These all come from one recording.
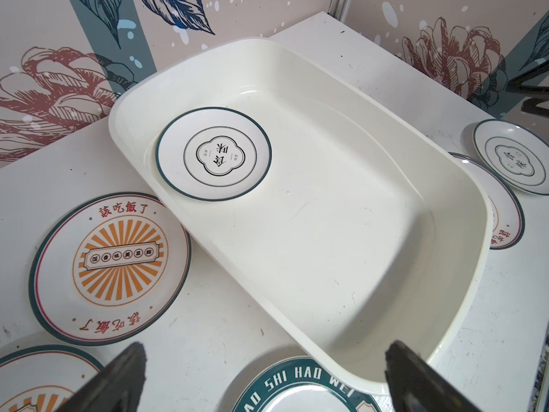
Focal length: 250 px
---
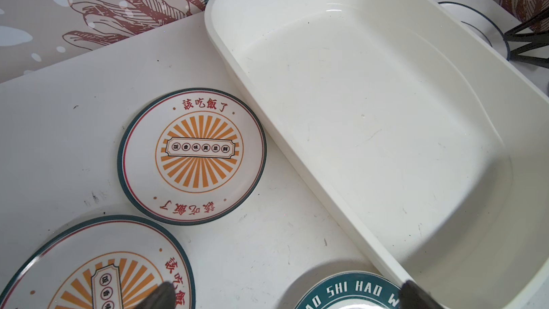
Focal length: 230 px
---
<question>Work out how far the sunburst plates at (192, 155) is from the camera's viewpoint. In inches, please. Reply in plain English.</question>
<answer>The distance from the camera to the sunburst plates at (192, 155) is 11.9 inches.</answer>
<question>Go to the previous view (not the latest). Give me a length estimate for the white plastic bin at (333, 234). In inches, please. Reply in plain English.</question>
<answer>Tip to tip, the white plastic bin at (333, 234) measures about 18.4 inches.</answer>
